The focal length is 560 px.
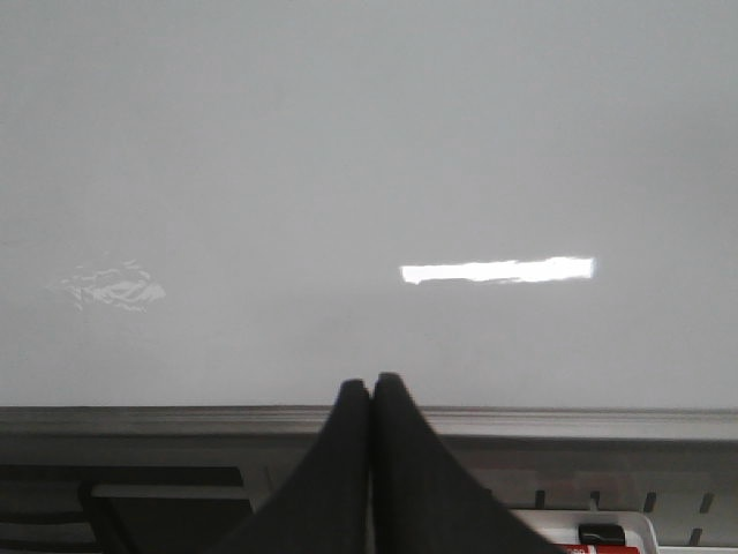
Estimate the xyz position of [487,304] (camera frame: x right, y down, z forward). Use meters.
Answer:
(0.069, 0.024, 0.342)

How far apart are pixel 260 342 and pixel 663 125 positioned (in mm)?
274

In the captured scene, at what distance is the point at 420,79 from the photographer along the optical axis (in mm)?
347

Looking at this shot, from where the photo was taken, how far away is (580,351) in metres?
0.34

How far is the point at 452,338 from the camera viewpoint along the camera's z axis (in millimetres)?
346

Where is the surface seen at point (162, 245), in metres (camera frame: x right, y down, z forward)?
(-0.140, -0.013, 0.374)

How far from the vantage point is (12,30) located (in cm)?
39.1

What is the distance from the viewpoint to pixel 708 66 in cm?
32.2

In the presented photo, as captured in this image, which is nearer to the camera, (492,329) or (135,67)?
(492,329)

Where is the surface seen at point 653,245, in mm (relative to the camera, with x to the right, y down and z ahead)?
(161, -11, 328)

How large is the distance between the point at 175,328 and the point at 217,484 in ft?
0.51

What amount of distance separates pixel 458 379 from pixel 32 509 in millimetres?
392

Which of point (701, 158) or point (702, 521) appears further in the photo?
point (702, 521)

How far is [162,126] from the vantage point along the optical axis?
37.3cm

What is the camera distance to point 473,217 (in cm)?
34.3

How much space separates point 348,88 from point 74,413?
0.917 feet

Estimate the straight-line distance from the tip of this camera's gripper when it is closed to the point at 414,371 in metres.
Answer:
0.24

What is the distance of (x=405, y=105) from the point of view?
0.35 metres

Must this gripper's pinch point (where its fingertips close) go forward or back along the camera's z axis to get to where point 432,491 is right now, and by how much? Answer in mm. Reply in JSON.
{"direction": "back", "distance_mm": 44}

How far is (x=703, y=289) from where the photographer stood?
324 mm

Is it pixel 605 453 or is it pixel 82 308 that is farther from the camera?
pixel 82 308

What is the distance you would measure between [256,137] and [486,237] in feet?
0.52

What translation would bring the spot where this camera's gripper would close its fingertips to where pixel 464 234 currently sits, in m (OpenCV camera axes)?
(0.054, -0.050, 0.227)

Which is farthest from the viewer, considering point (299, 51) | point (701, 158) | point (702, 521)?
point (702, 521)

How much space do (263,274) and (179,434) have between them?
0.382 feet

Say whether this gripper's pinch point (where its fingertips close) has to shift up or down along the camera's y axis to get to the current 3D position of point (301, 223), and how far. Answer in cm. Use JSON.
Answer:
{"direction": "up", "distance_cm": 5.8}

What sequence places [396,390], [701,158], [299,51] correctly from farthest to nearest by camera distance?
[299,51] > [701,158] > [396,390]
